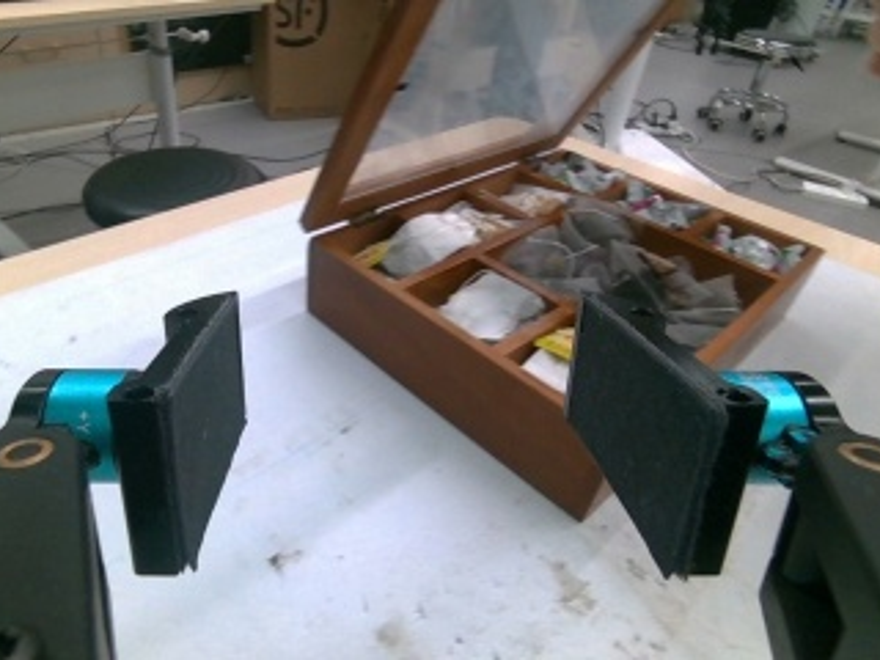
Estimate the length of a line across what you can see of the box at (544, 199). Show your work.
Physical size ≈ 21.7 cm
Opposite edges: (372, 64), (735, 350)
Size in pixels = √((735 − 372)² + (350 − 64)²) = 462 px
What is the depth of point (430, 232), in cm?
34.4
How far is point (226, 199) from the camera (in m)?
0.509
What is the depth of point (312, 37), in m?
2.409
